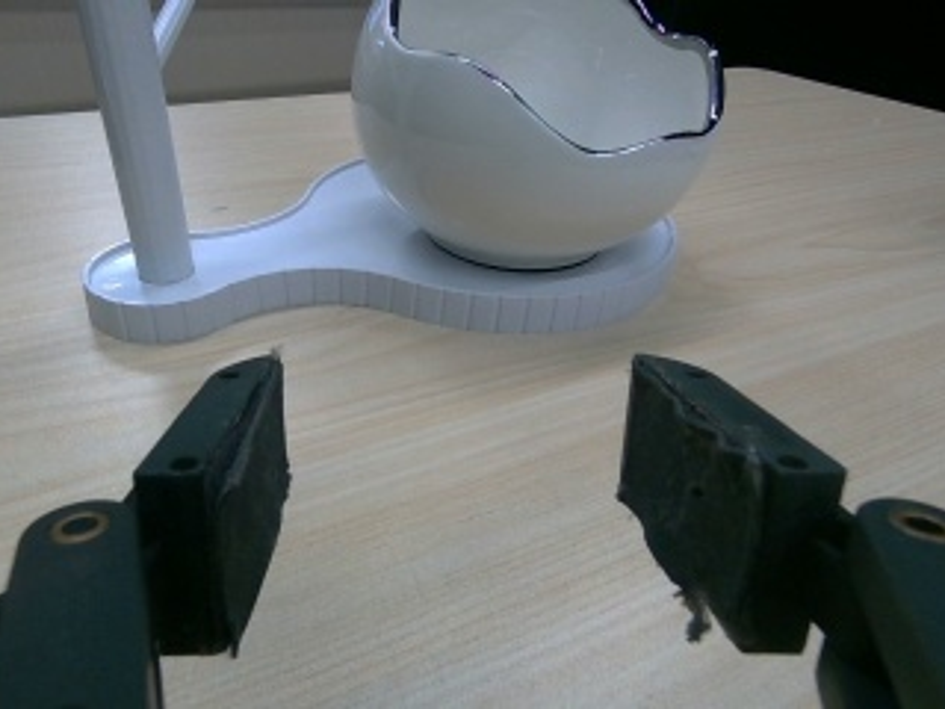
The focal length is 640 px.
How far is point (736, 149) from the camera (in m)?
0.45
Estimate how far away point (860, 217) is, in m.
0.35
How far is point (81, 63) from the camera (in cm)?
138.0
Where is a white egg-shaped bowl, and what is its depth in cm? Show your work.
Location: (497, 166)
Edges: (358, 134), (713, 134)
Apparent span = 713 - 358 = 355 px
Real span ~ 11.9 cm
Depth = focal length * real span / apparent span = 640 * 11.9 / 355 = 21.5 cm
